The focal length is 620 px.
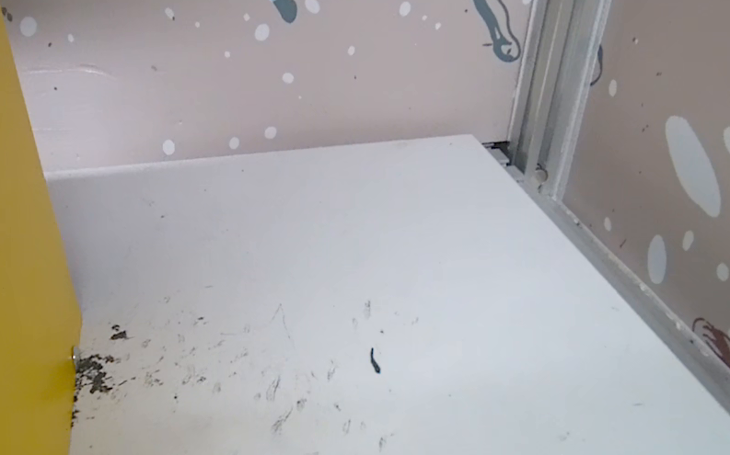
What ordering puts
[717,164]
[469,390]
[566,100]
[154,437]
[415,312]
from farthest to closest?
[566,100], [717,164], [415,312], [469,390], [154,437]

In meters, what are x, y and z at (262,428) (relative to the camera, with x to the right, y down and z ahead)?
(-0.044, 0.082, 0.256)

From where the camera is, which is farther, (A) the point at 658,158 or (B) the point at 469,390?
(A) the point at 658,158

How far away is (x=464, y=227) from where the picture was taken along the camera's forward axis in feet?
1.319

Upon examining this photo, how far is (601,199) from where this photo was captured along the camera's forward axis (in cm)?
47.7

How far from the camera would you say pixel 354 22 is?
47.2cm

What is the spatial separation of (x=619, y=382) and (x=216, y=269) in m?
0.214

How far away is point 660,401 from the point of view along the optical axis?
28.8cm

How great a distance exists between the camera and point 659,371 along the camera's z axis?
0.303 meters

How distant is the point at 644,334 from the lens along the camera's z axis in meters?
0.326

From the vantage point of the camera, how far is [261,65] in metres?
0.467

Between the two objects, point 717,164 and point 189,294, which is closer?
point 189,294

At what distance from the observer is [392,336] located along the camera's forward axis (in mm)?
313

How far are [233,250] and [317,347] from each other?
0.316 ft

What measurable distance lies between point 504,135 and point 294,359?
317 mm

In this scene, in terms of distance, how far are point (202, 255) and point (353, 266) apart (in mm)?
90

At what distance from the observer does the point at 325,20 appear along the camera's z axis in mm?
466

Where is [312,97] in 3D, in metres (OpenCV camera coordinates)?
(-0.043, -0.090, 0.489)

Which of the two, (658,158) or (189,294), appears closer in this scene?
(189,294)

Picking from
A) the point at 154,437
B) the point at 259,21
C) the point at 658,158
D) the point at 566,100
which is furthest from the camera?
the point at 566,100

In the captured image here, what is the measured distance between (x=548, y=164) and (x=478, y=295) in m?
0.215

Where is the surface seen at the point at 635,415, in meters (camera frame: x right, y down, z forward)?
(0.117, 0.079, 0.280)

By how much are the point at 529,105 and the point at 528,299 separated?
0.224 metres
